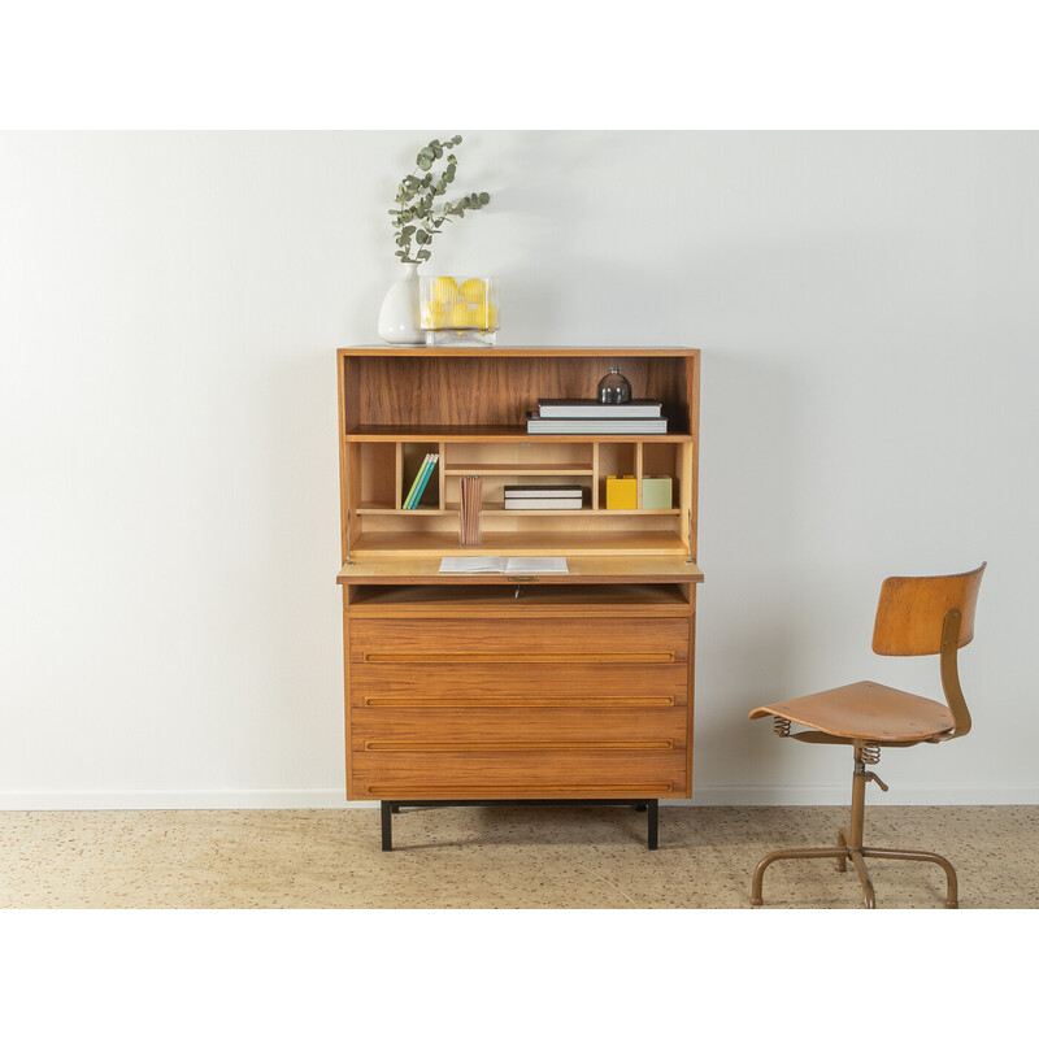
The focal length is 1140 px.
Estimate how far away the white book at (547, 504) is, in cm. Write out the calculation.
Edges: (504, 503), (582, 503)
True size ≈ 27.5 cm
Size in the image = 582 - 504 = 78 px
Distance from the camera = focal length × true size / size in the image = 1140 × 27.5 / 78 = 401.9 cm
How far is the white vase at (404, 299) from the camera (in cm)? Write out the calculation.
Edges: (403, 262), (410, 345)
True size ≈ 28.0 cm
Size in the image = √((410 - 403)² + (345 - 262)²) = 83 px
Distance from the camera = focal length × true size / size in the image = 1140 × 28.0 / 83 = 384.6 cm
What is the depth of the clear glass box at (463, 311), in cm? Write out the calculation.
Edges: (419, 311), (499, 311)
True size ≈ 26.5 cm
Size in the image = 499 - 419 = 80 px
Distance from the camera = focal length × true size / size in the image = 1140 × 26.5 / 80 = 377.6 cm
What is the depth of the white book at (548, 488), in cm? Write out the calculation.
Edges: (504, 491), (582, 491)
True size ≈ 27.5 cm
Size in the image = 582 - 504 = 78 px
Distance from the camera = focal length × true size / size in the image = 1140 × 27.5 / 78 = 401.9 cm
